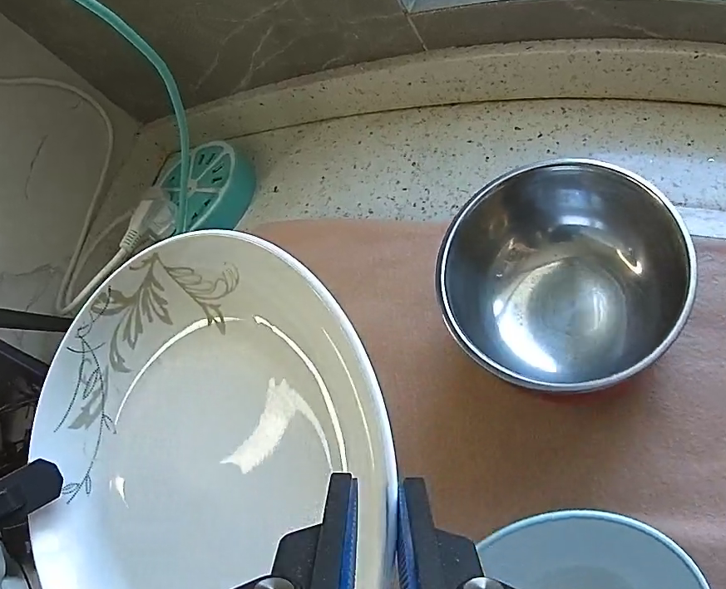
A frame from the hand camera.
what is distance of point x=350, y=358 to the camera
about 0.14 m
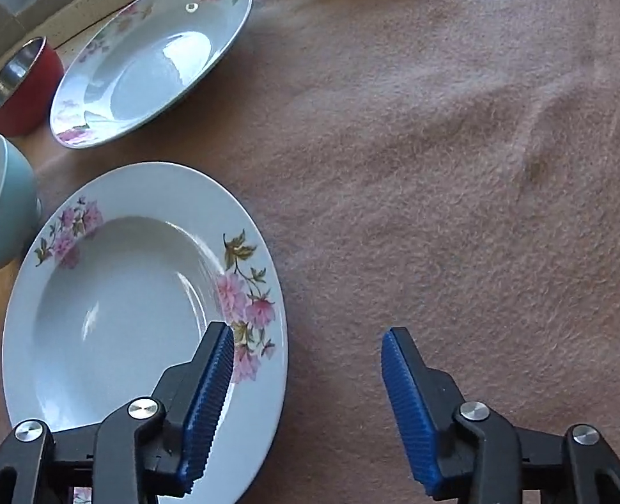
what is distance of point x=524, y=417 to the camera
about 0.14 m
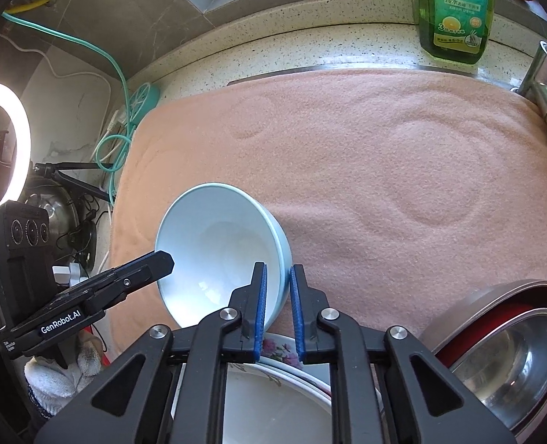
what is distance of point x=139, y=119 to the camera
about 0.37 m
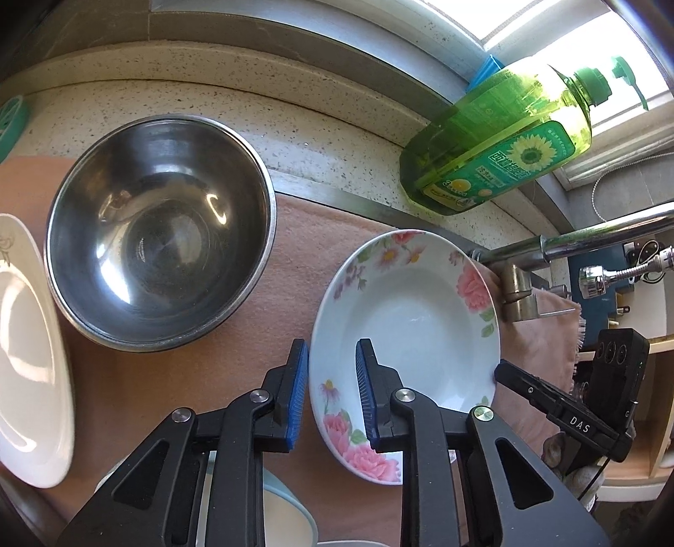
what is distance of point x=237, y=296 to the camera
about 0.09 m
